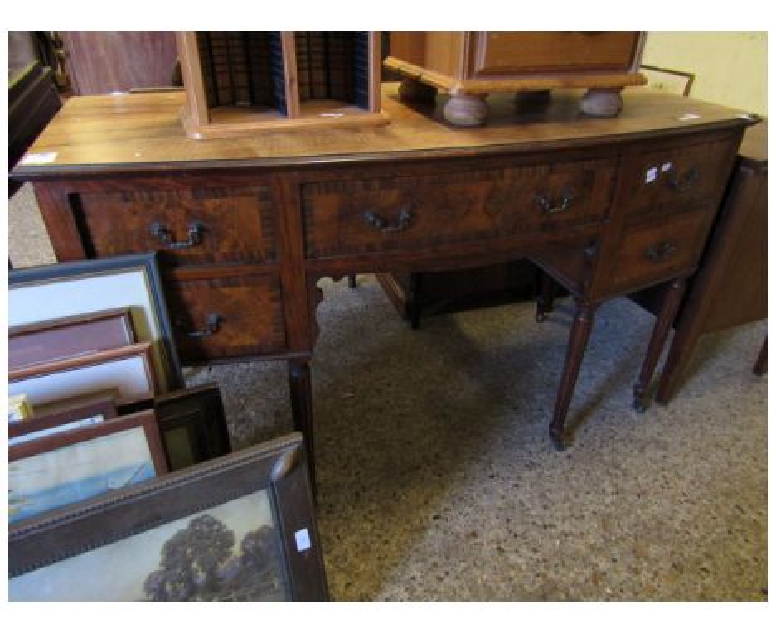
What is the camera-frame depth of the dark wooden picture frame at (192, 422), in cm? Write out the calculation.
Edge pixels: (183, 389), (203, 461)
True span across the line of sight ≈ 13.7 cm
Apparent span = √((203 - 183)² + (461 - 389)²) = 75 px
Focal length ≈ 550 px
Depth = focal length × true span / apparent span = 550 × 13.7 / 75 = 100.5 cm
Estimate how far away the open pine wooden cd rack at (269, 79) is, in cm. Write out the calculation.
Edge pixels: (183, 85), (382, 71)
True span across the line of sight ≈ 36.3 cm
Apparent span = √((382 - 183)² + (85 - 71)²) = 199 px
Depth = focal length × true span / apparent span = 550 × 36.3 / 199 = 100.3 cm
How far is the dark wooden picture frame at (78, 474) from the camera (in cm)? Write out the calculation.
Edge pixels: (7, 486), (162, 443)
True span across the line of sight ≈ 25.0 cm
Apparent span = √((162 - 7)² + (486 - 443)²) = 161 px
Depth = focal length × true span / apparent span = 550 × 25.0 / 161 = 85.4 cm
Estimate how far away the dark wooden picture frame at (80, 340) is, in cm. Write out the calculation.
Edge pixels: (8, 350), (134, 326)
True span across the line of sight ≈ 20.7 cm
Apparent span = √((134 - 8)² + (350 - 326)²) = 128 px
Depth = focal length × true span / apparent span = 550 × 20.7 / 128 = 88.9 cm
